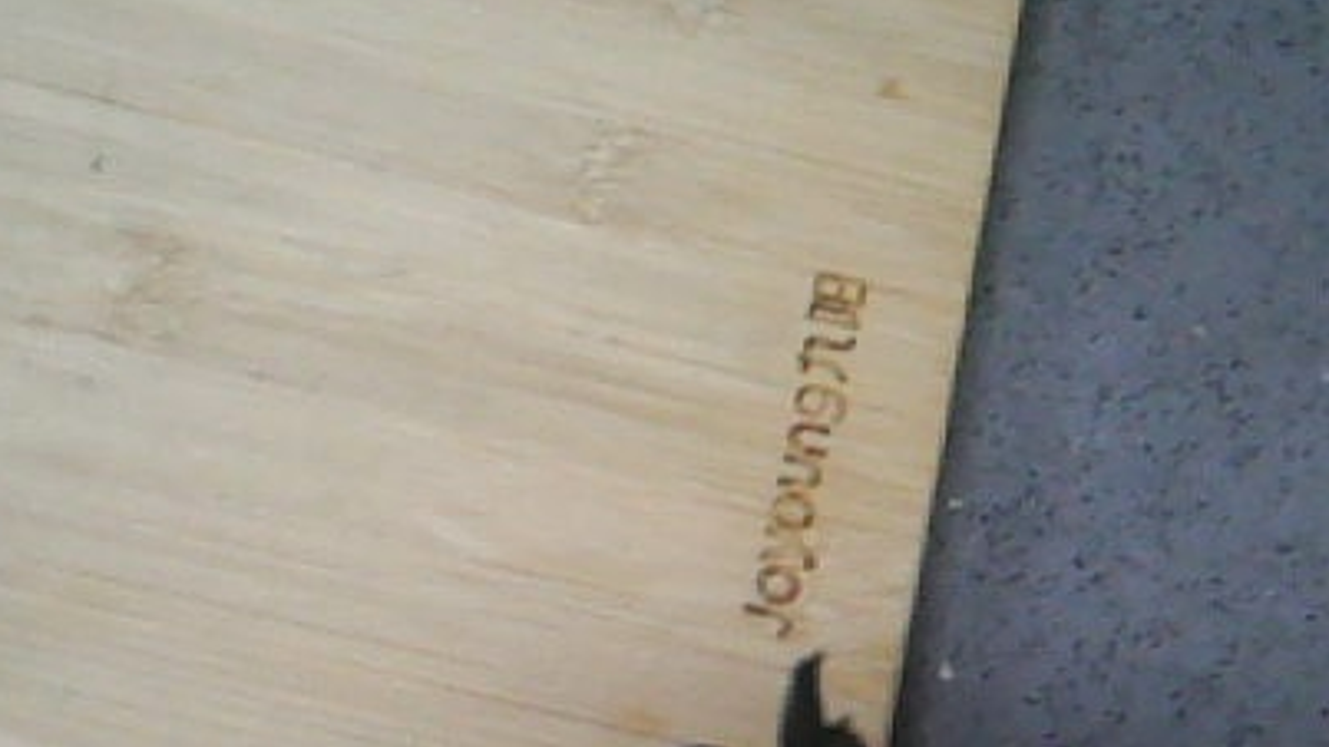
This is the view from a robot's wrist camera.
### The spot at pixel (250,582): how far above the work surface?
Approximately 17 millimeters.

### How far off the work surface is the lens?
Approximately 284 millimeters.

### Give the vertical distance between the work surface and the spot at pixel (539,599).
Approximately 17 millimeters.

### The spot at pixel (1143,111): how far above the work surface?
Approximately 0 millimeters.

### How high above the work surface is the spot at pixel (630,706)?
Approximately 17 millimeters.

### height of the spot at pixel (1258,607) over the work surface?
Approximately 0 millimeters.

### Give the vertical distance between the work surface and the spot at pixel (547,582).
Approximately 17 millimeters.

